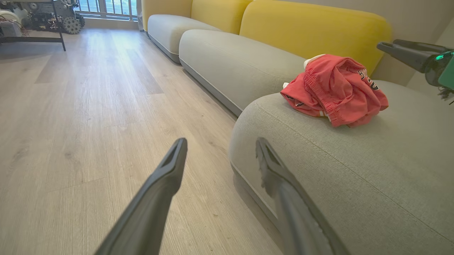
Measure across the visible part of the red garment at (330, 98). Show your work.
Actual size ≈ 15.3 cm
Edges: (310, 115), (366, 70)
Apparent size = √((366 − 310)² + (115 − 70)²) = 72 px
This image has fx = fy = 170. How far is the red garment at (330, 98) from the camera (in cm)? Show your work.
Distance from the camera = focal length × actual size ÷ apparent size = 170 × 15.3 ÷ 72 = 36.1 cm
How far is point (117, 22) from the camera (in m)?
2.752
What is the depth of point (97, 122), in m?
0.821
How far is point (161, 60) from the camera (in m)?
1.738
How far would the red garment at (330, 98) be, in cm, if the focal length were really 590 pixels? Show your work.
Distance from the camera = focal length × actual size ÷ apparent size = 590 × 15.3 ÷ 72 = 125.4 cm
